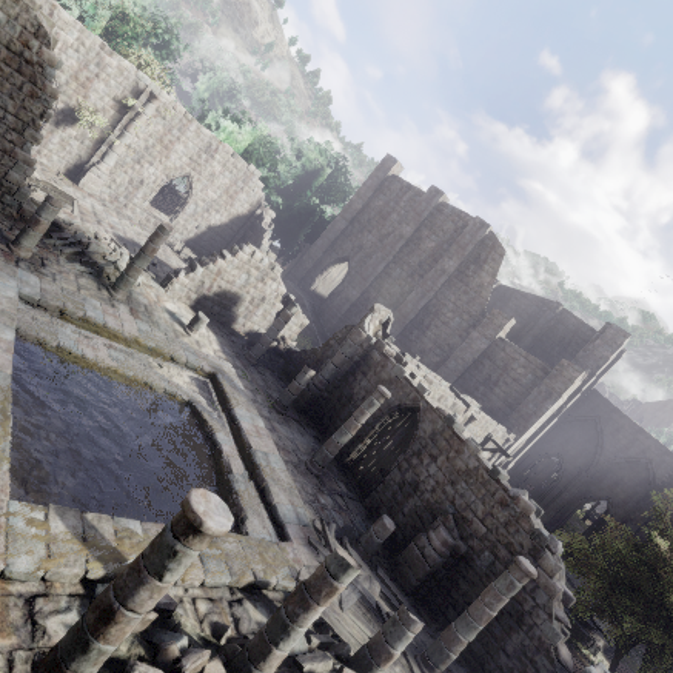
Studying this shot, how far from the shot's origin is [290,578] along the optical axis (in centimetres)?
1199

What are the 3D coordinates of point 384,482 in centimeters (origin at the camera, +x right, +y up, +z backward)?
(181, -546, -1905)

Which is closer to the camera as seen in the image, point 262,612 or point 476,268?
point 262,612

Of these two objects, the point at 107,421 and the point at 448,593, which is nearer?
the point at 107,421

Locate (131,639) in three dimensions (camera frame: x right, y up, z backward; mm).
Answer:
(-3225, -4739, -8074)

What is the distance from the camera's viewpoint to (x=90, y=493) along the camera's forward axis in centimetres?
1060

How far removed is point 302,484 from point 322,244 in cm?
2447

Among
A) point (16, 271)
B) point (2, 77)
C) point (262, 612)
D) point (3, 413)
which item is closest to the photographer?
point (3, 413)

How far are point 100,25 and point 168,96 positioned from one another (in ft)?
19.5

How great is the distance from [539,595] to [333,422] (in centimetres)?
1000

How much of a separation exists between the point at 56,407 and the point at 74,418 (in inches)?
19.2

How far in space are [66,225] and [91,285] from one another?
3.40 meters

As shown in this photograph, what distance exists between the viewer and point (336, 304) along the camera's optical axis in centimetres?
3629

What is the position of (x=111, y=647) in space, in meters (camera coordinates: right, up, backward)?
(-2.56, -3.52, -5.85)

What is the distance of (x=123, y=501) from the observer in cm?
1116

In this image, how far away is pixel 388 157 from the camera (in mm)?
36886

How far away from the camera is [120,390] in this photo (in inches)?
564

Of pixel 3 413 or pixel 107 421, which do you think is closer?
pixel 3 413

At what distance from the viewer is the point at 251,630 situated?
34.3 ft

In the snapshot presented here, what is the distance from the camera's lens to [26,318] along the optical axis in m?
13.9

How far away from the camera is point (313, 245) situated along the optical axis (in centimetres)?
3842

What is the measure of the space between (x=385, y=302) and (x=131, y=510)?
1017 inches

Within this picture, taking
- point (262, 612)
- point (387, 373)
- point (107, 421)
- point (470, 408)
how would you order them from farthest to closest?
point (470, 408)
point (387, 373)
point (107, 421)
point (262, 612)
